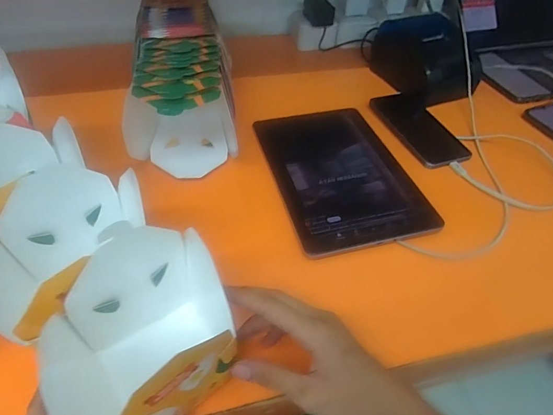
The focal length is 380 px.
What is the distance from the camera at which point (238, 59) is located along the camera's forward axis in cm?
77.8

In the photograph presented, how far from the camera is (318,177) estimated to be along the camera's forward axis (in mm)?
470

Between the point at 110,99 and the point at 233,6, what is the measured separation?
1.318ft

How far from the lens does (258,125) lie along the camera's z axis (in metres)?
0.545

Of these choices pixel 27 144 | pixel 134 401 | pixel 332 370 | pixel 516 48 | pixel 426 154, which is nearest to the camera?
pixel 134 401

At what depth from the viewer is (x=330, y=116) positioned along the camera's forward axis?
558 mm

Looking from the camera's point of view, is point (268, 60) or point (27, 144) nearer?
point (27, 144)

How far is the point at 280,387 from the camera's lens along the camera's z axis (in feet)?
0.889

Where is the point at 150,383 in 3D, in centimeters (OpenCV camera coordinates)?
(-6.9, 9.6, 20.6)

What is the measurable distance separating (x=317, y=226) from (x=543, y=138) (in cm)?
40.6

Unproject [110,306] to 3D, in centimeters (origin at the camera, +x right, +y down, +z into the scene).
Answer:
(-13.0, 7.7, 29.6)

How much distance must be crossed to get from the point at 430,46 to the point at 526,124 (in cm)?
19.3

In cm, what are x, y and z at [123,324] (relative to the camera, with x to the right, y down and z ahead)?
(-12.5, 9.5, 30.9)

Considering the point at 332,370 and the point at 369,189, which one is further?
the point at 369,189

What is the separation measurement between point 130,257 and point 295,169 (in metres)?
0.245

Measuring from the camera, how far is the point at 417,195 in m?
0.448

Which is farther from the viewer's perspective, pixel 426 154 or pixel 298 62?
pixel 298 62

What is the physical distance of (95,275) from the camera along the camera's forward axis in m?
0.276

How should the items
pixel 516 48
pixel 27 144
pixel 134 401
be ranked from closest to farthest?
pixel 134 401, pixel 27 144, pixel 516 48

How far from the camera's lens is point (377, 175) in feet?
1.553

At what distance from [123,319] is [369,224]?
267 millimetres

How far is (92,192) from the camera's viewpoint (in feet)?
1.163

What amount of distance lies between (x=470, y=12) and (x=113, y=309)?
79.2 cm
